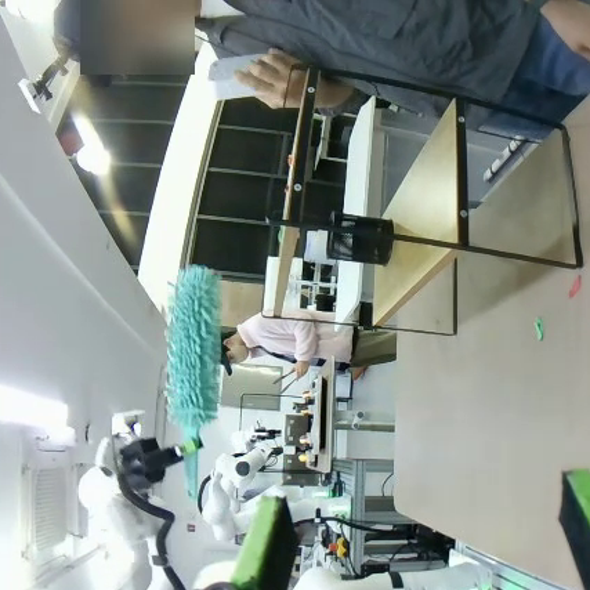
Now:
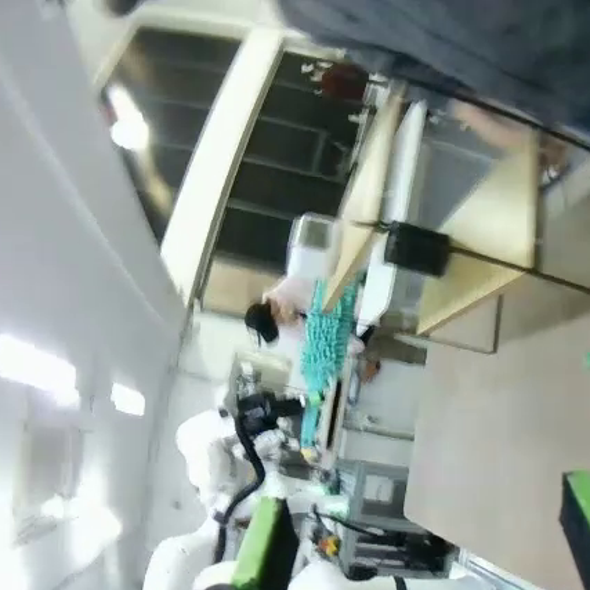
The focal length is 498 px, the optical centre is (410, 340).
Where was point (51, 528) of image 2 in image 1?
[66, 568]
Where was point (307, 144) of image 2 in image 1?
[270, 147]
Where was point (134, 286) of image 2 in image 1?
[115, 314]
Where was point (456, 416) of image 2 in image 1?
[429, 403]
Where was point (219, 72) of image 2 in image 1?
[174, 86]
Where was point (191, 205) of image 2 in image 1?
[163, 222]
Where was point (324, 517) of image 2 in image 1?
[329, 520]
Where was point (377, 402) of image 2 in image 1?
[368, 399]
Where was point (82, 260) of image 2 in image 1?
[58, 295]
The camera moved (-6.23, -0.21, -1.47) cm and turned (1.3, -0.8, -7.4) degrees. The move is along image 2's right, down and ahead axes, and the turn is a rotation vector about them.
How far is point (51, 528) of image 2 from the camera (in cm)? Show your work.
Same point in image 1: (66, 568)
Lens distortion: too large to triangulate
Depth ≈ 260.3 cm
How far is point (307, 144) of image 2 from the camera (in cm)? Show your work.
Same point in image 1: (270, 147)
Lens distortion: too large to triangulate
Depth ≈ 621.0 cm
